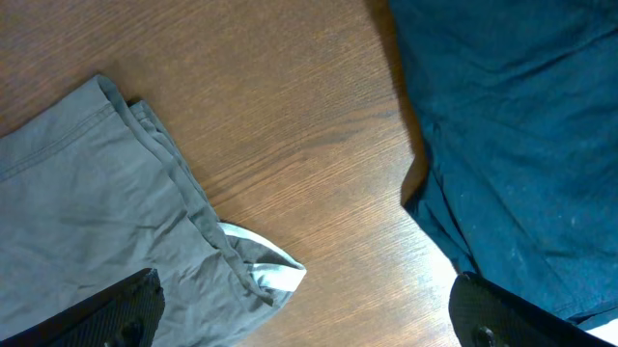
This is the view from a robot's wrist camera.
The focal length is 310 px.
lateral gap from the jaws to the navy cloth near column 509, row 62 ... 17.2 cm right
the grey garment near column 108, row 215 lateral side relative to the gripper ... Left
forward end effector travel left to the navy cloth near column 509, row 62 ... 20.9 cm
depth at the grey garment near column 108, row 215 ... 33.1 cm
